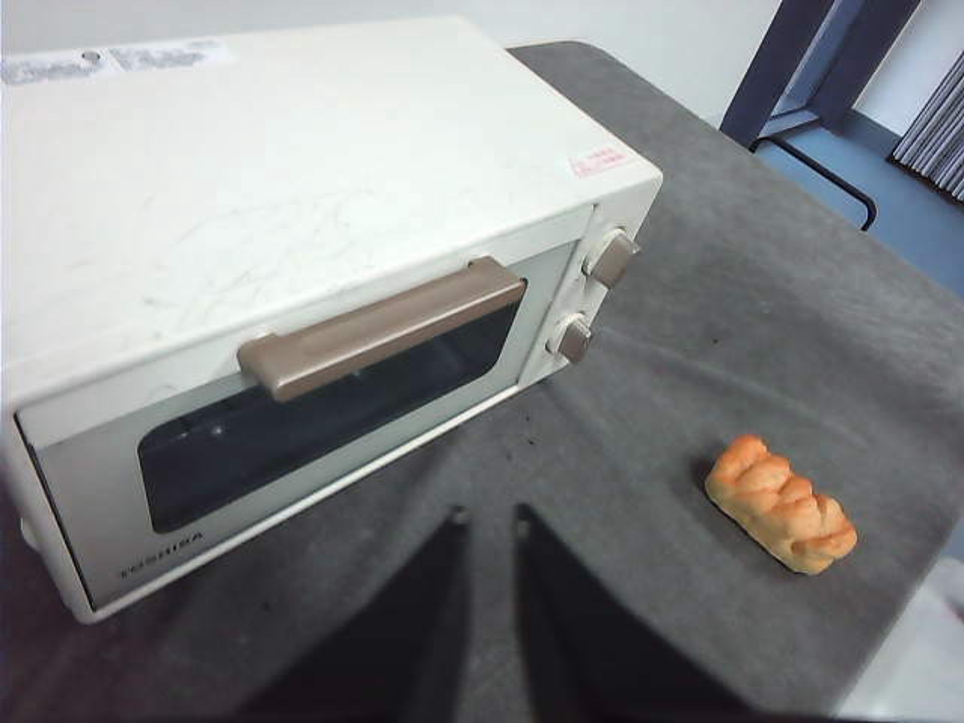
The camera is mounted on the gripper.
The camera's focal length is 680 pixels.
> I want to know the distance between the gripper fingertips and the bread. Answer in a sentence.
The bread is located 42 centimetres from the end effector's fingertips.
